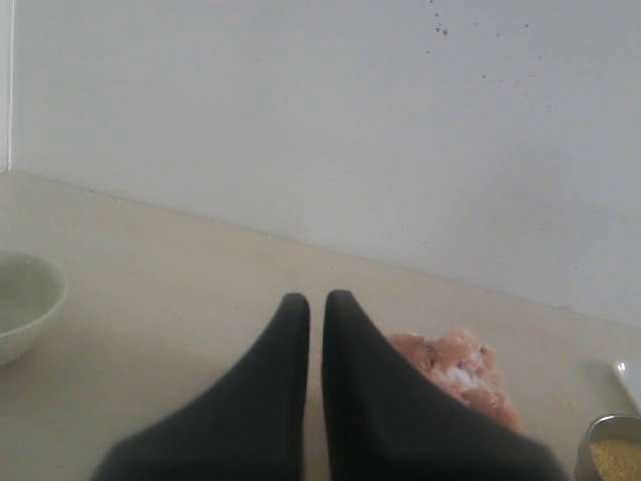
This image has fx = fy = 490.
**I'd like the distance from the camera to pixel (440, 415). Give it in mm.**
Approx. 69 mm.

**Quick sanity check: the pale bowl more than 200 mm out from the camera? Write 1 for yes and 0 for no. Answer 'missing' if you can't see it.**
1

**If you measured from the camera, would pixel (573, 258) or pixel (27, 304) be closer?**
Pixel (27, 304).

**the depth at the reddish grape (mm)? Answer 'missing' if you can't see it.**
missing

